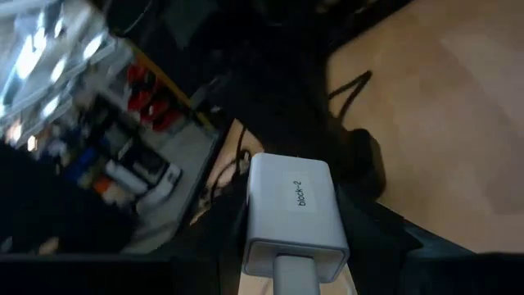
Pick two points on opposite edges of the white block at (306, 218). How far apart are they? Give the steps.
Real size ≈ 3.1 cm
Edges: (248, 215), (340, 220)
Size in the image = √((340 - 248)² + (220 - 215)²) = 92 px
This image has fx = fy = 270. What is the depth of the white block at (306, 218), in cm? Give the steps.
Distance from the camera = focal length × real size / size in the image = 270 × 3.1 / 92 = 9.1 cm
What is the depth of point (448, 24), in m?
0.376
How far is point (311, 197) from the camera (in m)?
0.097
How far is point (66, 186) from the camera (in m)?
2.623
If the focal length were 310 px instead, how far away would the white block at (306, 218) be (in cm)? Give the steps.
Distance from the camera = focal length × real size / size in the image = 310 × 3.1 / 92 = 10.4 cm
